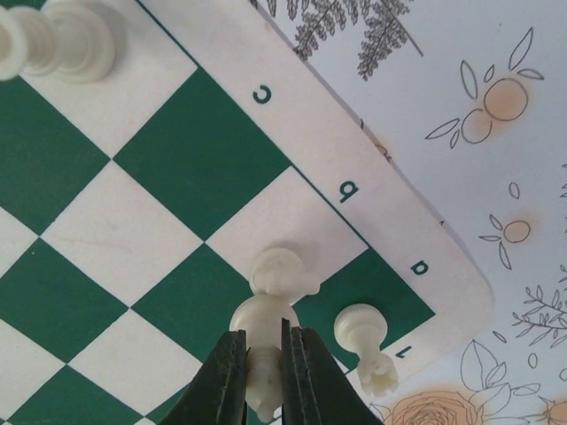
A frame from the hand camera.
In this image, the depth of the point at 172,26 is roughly 10cm.
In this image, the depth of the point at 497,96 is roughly 11cm.
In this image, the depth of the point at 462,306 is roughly 13cm.
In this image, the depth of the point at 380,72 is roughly 10cm.
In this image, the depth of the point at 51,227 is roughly 11cm.
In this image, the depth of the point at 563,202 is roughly 12cm.
